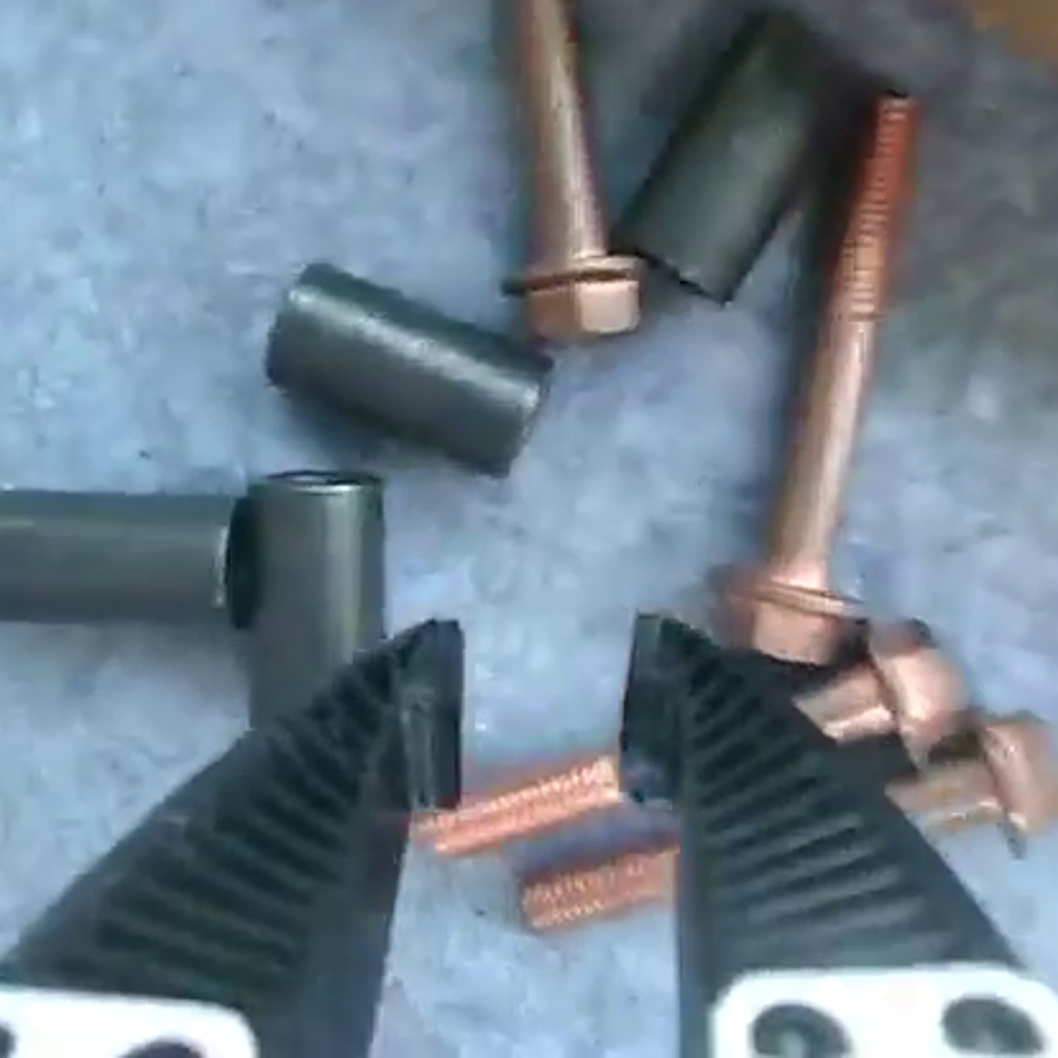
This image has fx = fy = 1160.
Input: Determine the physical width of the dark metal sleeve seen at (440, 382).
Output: about 17 millimeters
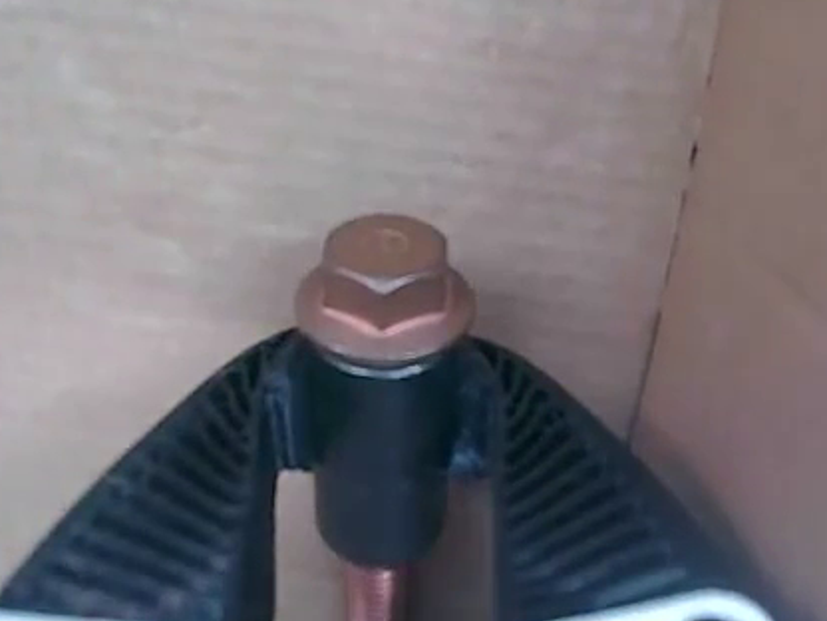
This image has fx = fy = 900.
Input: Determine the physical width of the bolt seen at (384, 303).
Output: about 19 millimeters
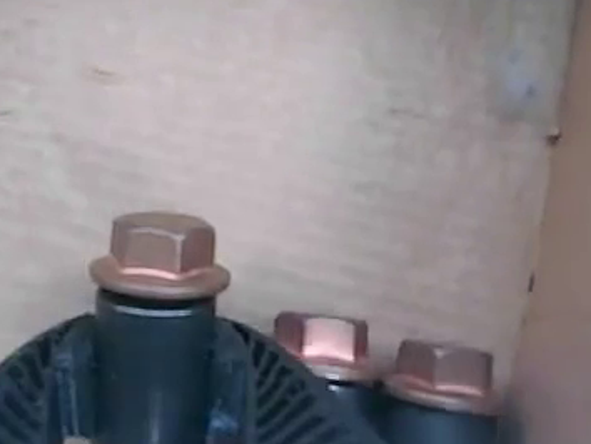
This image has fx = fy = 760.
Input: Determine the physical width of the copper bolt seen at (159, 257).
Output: about 17 millimeters
